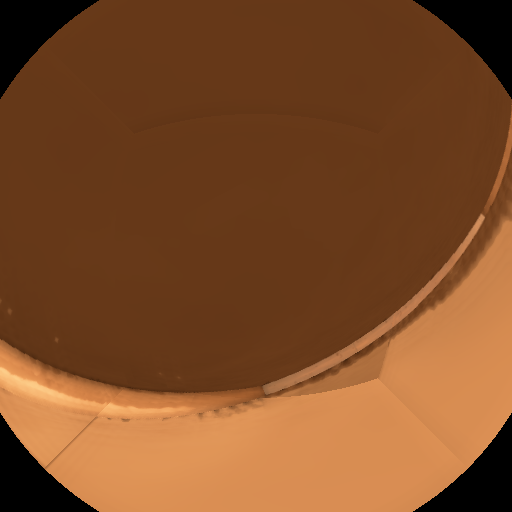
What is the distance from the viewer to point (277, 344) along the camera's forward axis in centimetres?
30.7

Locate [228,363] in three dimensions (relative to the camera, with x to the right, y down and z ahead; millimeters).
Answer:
(-54, 212, 310)

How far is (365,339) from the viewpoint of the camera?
4.232 ft

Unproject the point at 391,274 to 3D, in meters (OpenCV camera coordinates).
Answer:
(0.266, 0.036, 0.285)

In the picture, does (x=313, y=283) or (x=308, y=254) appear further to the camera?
(x=313, y=283)

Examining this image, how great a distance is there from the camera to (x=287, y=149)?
2.97 inches

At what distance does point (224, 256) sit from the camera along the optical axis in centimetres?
11.1

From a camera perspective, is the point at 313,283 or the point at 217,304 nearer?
the point at 217,304

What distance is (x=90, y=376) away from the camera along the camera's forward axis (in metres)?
0.220

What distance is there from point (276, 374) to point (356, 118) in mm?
1031

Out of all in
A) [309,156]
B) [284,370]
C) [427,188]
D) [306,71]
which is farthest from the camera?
[284,370]

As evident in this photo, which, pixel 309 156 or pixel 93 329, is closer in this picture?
pixel 309 156

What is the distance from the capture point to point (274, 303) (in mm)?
178

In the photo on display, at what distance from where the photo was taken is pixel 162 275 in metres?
0.104

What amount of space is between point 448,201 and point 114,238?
1.517ft

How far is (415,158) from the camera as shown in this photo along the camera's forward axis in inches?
3.92

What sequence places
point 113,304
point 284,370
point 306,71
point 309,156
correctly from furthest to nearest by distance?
1. point 284,370
2. point 113,304
3. point 309,156
4. point 306,71

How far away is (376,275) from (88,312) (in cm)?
36.5

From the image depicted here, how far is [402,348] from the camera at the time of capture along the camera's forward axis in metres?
0.087

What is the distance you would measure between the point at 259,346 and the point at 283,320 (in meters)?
0.093

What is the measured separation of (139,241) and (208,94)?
78mm

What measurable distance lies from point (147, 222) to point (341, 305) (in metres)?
0.298

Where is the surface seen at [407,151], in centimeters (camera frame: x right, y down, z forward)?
(12.3, -8.5, 9.2)
